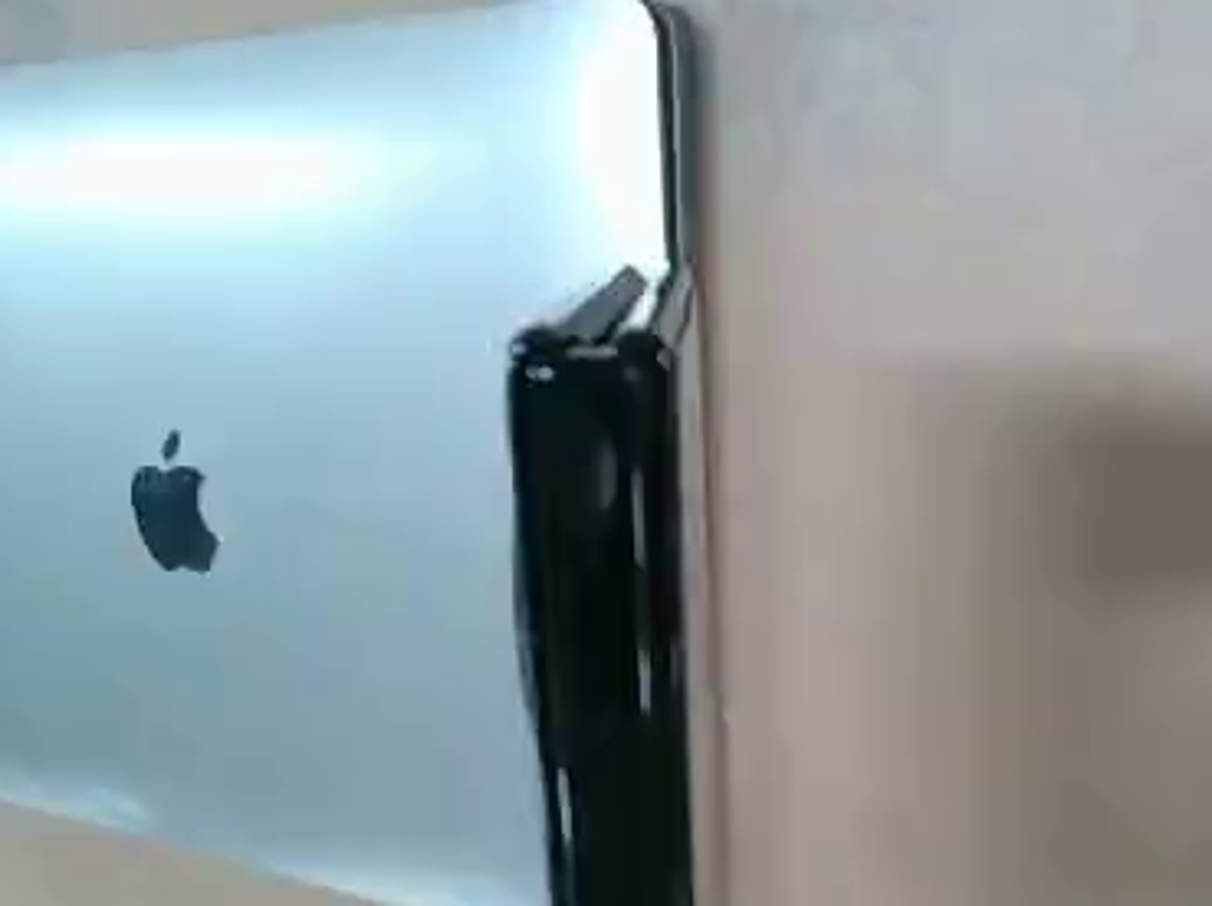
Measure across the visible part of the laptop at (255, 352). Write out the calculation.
Actual size ~ 21.0 cm
Opposite edges: (216, 43), (323, 883)
Size in pixels = sqrt((323 - 216)**2 + (883 - 43)**2) = 847 px
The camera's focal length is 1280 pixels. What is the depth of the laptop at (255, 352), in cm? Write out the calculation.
Depth = focal length * actual size / size in pixels = 1280 * 21.0 / 847 = 31.7 cm
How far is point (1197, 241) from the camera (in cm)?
21.5
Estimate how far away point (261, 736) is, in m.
0.339
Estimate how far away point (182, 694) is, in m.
0.348
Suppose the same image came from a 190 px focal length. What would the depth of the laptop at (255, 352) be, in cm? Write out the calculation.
Depth = focal length * actual size / size in pixels = 190 * 21.0 / 847 = 4.7 cm
